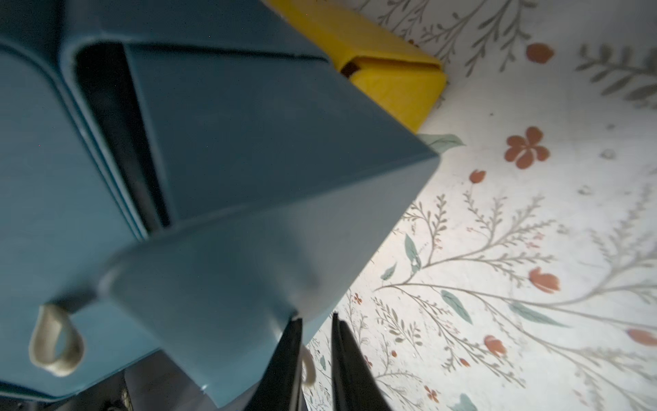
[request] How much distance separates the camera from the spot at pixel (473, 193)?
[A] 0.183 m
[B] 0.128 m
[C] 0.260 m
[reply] [B] 0.128 m
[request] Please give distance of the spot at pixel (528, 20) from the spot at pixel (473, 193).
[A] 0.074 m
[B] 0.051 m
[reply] [A] 0.074 m
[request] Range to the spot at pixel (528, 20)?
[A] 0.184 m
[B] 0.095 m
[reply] [B] 0.095 m
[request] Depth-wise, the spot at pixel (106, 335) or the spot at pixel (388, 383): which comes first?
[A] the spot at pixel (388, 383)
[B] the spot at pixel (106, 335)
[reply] [B] the spot at pixel (106, 335)
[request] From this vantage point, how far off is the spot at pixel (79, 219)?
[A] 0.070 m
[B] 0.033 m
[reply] [A] 0.070 m
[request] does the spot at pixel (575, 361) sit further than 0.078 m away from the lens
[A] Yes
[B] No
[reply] [A] Yes
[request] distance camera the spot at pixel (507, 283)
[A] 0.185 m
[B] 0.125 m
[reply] [B] 0.125 m
